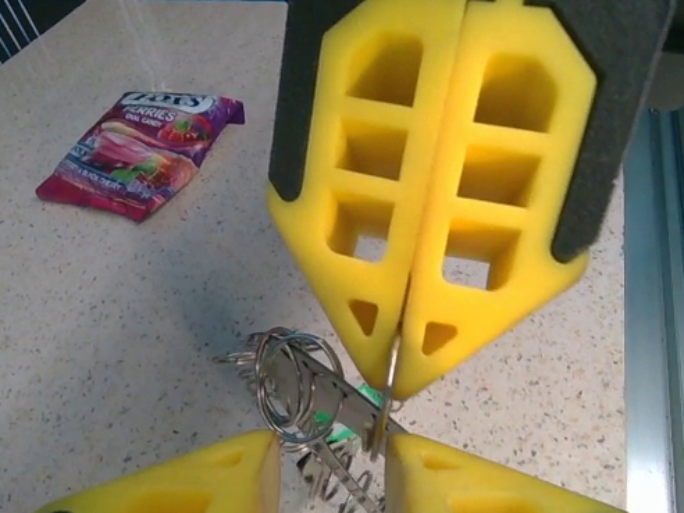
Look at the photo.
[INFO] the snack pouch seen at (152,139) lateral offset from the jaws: 15.8 centimetres left
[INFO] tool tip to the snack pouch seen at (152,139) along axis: 39.8 centimetres
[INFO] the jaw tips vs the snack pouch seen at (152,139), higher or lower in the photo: lower
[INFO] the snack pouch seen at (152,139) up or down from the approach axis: down
